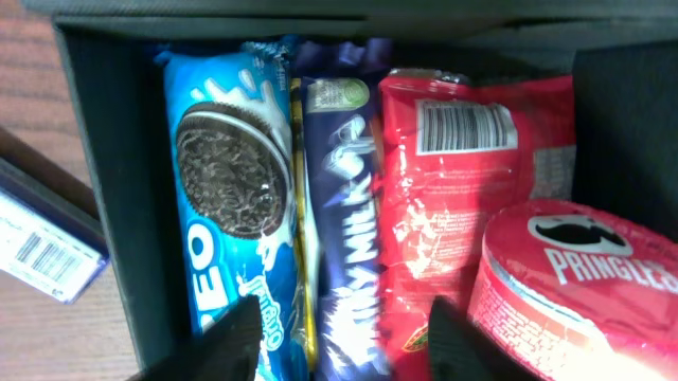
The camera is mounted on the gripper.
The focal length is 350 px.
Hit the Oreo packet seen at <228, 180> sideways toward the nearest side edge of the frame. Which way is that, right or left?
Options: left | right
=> left
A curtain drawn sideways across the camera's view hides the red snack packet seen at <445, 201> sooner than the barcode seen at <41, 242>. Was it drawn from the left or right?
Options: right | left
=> right
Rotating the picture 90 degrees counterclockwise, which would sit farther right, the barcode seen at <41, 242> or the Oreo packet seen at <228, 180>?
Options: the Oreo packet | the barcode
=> the barcode
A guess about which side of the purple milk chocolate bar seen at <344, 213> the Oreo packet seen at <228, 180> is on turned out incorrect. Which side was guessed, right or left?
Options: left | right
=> right
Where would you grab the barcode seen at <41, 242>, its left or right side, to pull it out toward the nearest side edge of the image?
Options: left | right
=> left
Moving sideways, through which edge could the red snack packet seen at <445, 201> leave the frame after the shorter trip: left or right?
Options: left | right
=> right
